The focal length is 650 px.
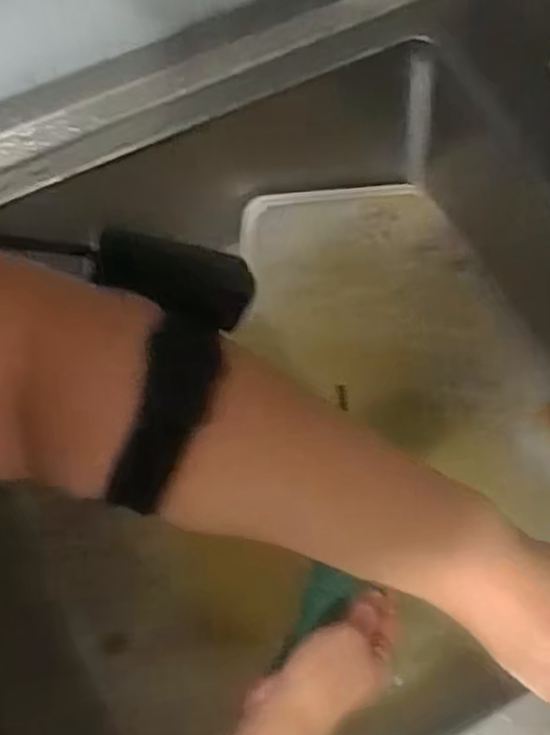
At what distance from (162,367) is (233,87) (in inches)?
15.65

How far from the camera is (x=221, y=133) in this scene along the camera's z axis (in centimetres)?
60.4

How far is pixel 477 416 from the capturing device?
62.2cm

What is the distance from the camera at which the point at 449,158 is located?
733 millimetres

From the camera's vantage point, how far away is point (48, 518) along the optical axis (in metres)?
0.634

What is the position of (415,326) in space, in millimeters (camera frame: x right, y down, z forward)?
(152, -40, 687)

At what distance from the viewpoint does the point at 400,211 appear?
739 mm

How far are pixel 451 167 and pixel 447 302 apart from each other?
15.7 cm

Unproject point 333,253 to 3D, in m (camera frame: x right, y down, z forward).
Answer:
(0.070, -0.116, 0.737)

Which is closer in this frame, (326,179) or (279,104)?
(279,104)

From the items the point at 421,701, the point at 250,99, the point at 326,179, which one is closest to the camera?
the point at 421,701

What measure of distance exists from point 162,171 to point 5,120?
11.2cm

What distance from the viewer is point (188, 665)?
573mm

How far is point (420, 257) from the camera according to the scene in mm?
715

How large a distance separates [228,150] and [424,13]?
0.692 ft

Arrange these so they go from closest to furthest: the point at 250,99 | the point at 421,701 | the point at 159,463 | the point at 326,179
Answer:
the point at 159,463 → the point at 421,701 → the point at 250,99 → the point at 326,179

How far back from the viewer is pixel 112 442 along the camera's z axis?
0.264 m

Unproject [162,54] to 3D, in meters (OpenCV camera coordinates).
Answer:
(-0.079, -0.241, 0.606)

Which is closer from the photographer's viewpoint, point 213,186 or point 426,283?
point 213,186

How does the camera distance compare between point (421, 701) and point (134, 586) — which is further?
point (134, 586)

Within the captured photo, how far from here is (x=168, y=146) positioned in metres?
0.592

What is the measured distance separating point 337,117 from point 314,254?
13.7 cm

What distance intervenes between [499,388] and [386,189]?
25.3 cm
